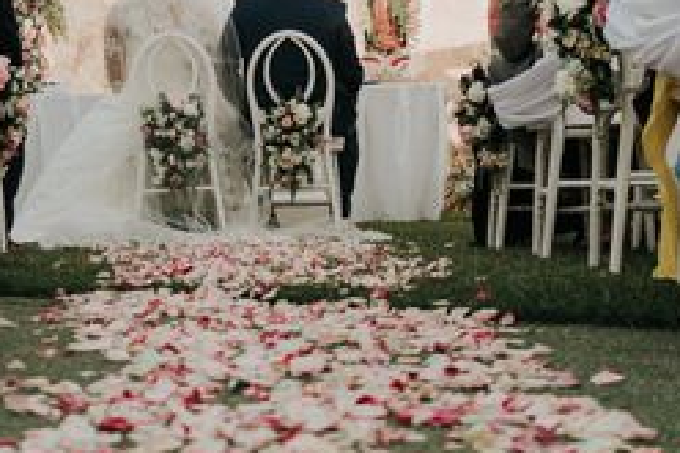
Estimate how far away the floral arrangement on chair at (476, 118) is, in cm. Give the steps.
Edge pixels: (464, 71), (496, 171)
Real span ≈ 38.3 cm
Span in pixels = √((496 − 464)² + (171 − 71)²) = 105 px
Focal length ≈ 1460 px
Distance = focal length × real span ÷ span in pixels = 1460 × 38.3 ÷ 105 = 532.6 cm
